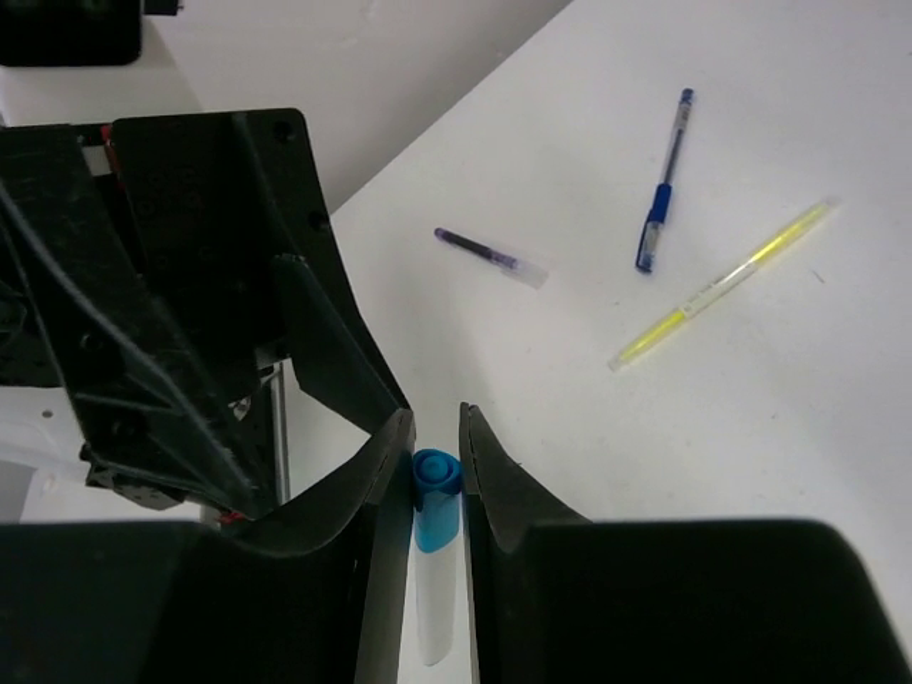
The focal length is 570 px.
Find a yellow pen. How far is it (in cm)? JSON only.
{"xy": [805, 221], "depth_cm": 31.3}
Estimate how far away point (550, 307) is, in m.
0.404
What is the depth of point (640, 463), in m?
0.318
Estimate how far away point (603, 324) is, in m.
0.371
